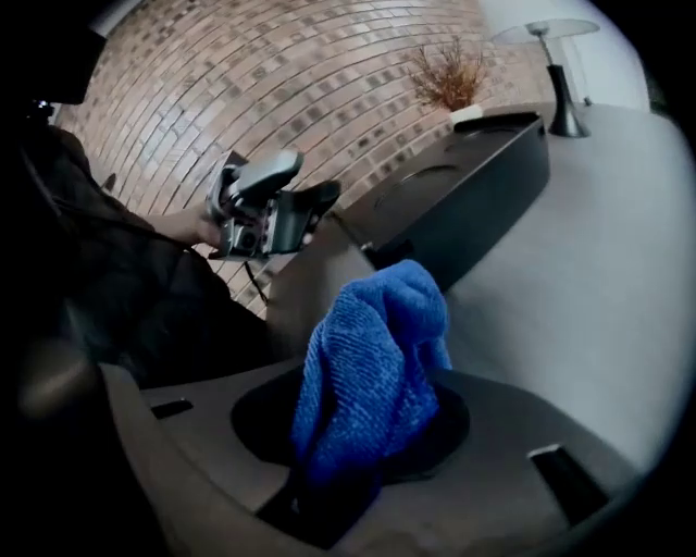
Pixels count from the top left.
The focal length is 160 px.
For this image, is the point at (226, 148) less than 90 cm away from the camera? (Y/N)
Y

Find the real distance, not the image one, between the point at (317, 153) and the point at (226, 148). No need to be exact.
30 cm

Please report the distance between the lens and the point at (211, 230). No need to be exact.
18 cm

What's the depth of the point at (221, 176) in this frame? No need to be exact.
15 cm

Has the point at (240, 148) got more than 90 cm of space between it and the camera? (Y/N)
N

